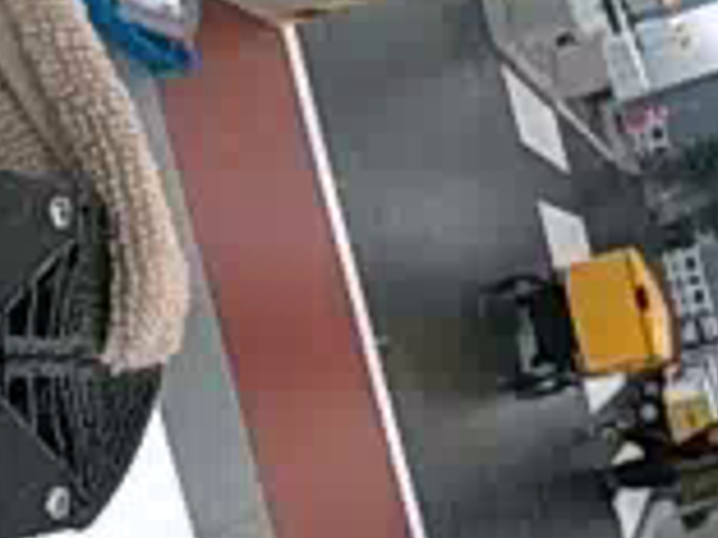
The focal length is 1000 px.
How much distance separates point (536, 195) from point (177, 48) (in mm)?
4726

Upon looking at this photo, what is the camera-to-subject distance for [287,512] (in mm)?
2363

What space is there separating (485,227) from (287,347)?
2663 millimetres

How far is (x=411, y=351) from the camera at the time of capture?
11.754 ft

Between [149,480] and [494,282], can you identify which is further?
[494,282]

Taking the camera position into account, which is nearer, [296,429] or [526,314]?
[296,429]

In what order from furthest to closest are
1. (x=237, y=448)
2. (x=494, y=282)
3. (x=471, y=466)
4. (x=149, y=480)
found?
(x=494, y=282) → (x=471, y=466) → (x=237, y=448) → (x=149, y=480)

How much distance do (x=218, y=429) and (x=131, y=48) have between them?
0.835 m

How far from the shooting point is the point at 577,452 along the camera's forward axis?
5.777 m

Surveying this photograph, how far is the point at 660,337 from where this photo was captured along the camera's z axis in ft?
15.298

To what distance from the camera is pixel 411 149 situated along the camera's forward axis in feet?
13.927

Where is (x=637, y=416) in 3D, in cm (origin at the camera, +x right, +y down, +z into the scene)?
(244.6, 128.9, 847.0)

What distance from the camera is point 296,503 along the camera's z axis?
2424mm

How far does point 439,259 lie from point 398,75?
833mm

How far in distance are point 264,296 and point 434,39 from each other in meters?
2.961

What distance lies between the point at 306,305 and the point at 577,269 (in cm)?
225.3

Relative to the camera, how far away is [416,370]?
356.5cm

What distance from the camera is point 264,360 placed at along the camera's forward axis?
2491 mm

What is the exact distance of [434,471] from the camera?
3.432 metres

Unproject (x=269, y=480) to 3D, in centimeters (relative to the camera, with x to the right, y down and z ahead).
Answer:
(-20.1, 49.3, 233.1)

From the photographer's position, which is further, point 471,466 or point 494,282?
point 494,282

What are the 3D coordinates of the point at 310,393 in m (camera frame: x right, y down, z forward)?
(-0.120, 0.334, 2.684)

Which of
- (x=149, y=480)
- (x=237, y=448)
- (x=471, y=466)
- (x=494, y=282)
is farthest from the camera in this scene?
(x=494, y=282)
